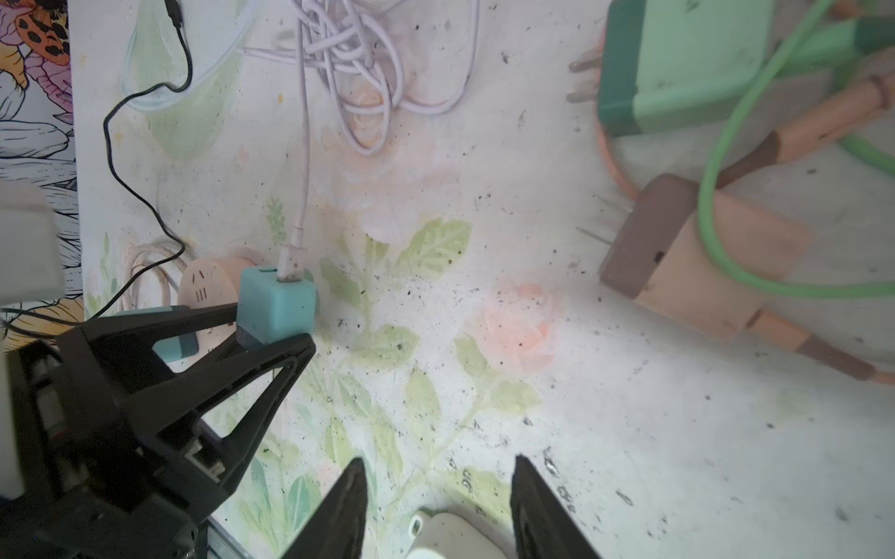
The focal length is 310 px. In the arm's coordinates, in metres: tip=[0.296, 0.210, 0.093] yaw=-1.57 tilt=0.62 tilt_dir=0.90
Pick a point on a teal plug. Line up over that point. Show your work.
Teal plug: at (278, 305)
Spot straight below the gripper: (516, 380)
Error right in the image ~ -0.108 m
Error up in the image ~ 0.037 m
Image right, in the arm's axes = (cos(yaw), sin(yaw)) = (cos(-1.57), sin(-1.57)) = (0.001, -1.000)
Image up, in the arm's axes = (-sin(yaw), cos(yaw)) = (1.000, 0.001)
Move = error right * image right + error up * image up = -0.108 * (0.001, -1.000) + 0.037 * (1.000, 0.001) = (0.037, 0.108) m
Goal = tip + move = (0.296, 0.210) + (0.037, 0.108) = (0.333, 0.318) m
Distance to move = sqrt(0.037**2 + 0.108**2) = 0.114 m
Already lined up (within 0.02 m)? 0.114 >= 0.02, so no
